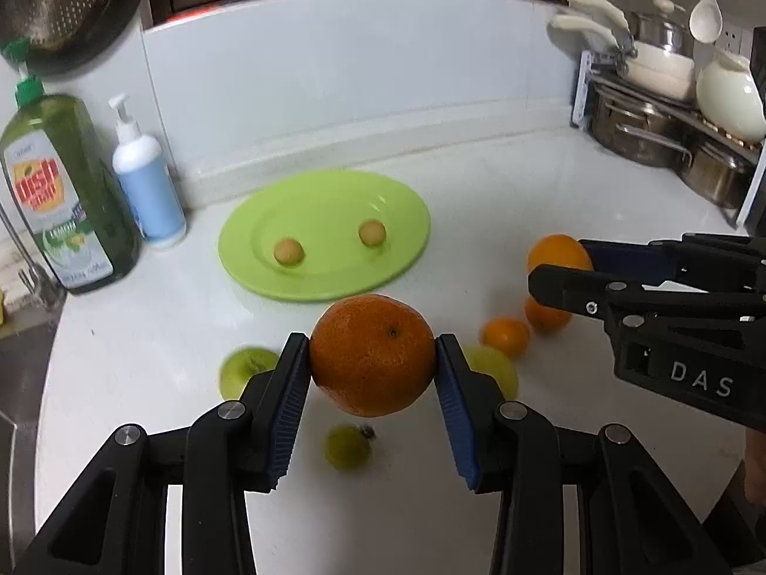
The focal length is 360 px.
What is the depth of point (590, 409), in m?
0.21
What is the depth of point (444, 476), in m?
0.19
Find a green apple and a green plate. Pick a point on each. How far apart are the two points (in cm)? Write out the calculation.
Green apple: at (246, 362), depth ≈ 21.2 cm
Green plate: at (321, 208), depth ≈ 41.7 cm
Difference across the image ≈ 12.2 cm
Depth difference = 41.7 - 21.2 = 20.5 cm
Total distance = √(difference across the image² + depth difference²) = √(12.2² + 20.5²) = 23.9 cm
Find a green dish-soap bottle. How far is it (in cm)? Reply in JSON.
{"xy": [67, 198], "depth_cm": 26.1}
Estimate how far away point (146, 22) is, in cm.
31.1
